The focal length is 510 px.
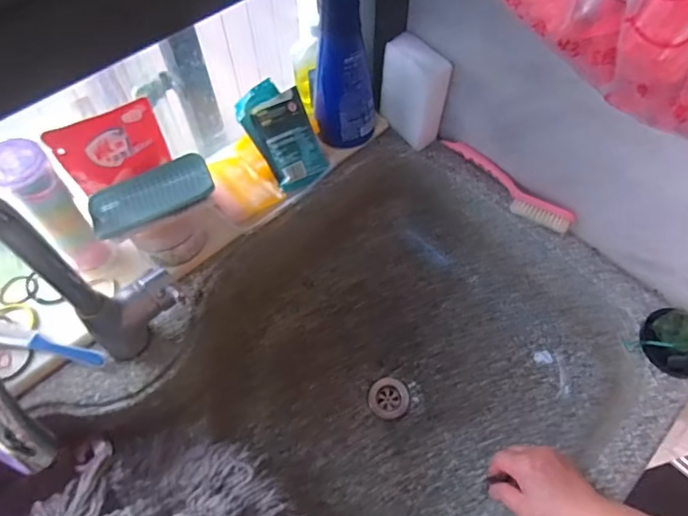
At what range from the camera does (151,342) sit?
0.613 m

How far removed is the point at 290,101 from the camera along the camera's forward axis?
0.671 metres

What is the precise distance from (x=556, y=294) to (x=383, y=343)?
0.280 metres

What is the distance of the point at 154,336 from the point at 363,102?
1.297ft

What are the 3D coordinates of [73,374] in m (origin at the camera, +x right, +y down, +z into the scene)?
(-0.299, 0.129, 0.599)

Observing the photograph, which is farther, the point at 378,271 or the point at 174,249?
the point at 378,271

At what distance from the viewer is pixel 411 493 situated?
72.1cm

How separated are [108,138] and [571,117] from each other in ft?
1.690

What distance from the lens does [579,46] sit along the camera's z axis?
1.045 ft

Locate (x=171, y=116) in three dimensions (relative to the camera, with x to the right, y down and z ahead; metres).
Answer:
(-0.274, -0.227, 0.833)

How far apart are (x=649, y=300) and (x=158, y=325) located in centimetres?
60.3

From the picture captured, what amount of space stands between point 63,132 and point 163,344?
0.254 meters

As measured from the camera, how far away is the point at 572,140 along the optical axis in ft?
1.890

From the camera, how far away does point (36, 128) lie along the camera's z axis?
0.709m

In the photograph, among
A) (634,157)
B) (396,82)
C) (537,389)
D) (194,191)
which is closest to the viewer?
(634,157)

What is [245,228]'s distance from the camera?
2.149 ft

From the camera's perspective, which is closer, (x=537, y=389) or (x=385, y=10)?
(x=385, y=10)

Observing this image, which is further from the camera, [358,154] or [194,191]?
[358,154]

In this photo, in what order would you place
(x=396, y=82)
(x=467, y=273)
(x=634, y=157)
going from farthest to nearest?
1. (x=467, y=273)
2. (x=396, y=82)
3. (x=634, y=157)

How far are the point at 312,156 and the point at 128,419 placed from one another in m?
0.399

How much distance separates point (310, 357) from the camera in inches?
31.96

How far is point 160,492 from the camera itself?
56.9 cm

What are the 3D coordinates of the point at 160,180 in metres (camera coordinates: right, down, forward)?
(-0.211, -0.091, 0.608)
